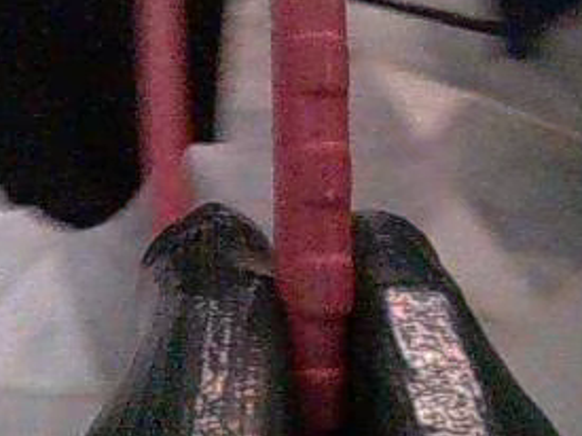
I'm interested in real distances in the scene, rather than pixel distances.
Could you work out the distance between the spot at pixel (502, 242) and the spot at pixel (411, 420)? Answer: about 916 millimeters
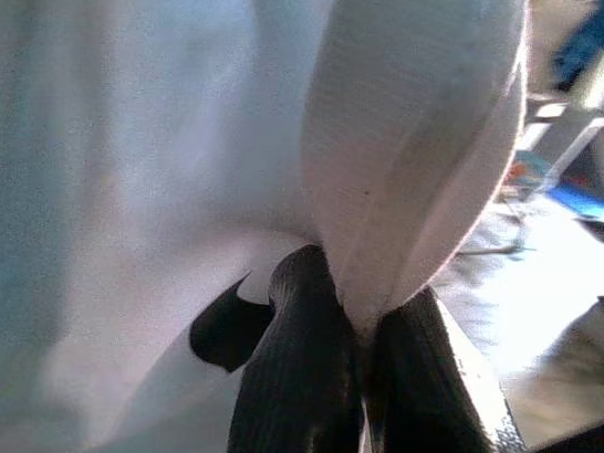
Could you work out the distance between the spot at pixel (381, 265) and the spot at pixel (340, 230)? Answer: about 7 millimeters
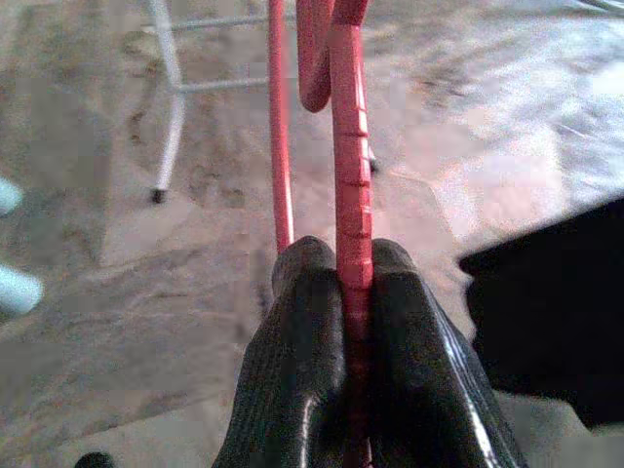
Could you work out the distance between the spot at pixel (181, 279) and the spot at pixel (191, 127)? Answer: about 390 millimeters
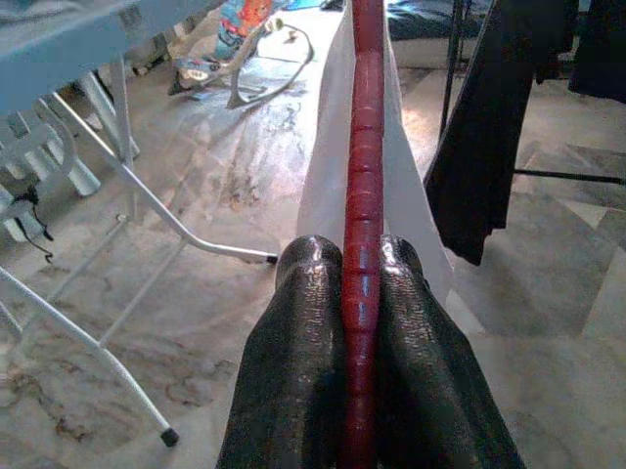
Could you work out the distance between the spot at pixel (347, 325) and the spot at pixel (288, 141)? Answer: about 1498 millimeters
